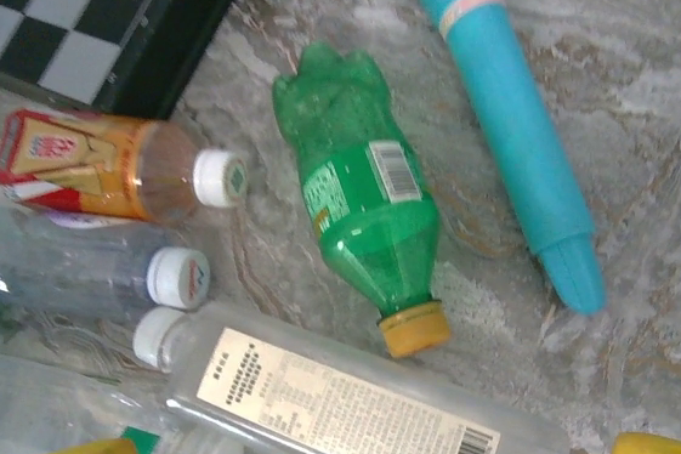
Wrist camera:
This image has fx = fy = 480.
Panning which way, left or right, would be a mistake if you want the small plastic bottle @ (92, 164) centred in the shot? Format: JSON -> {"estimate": "right"}
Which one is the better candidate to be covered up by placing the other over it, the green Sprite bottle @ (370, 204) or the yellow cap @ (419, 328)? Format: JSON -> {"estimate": "the yellow cap"}
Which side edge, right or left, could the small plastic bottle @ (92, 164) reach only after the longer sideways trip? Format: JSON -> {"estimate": "right"}
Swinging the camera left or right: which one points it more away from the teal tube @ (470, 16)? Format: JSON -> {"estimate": "left"}
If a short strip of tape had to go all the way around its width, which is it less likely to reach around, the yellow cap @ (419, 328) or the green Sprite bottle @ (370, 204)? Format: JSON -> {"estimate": "the green Sprite bottle"}
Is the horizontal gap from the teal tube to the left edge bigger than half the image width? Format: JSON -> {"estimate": "yes"}
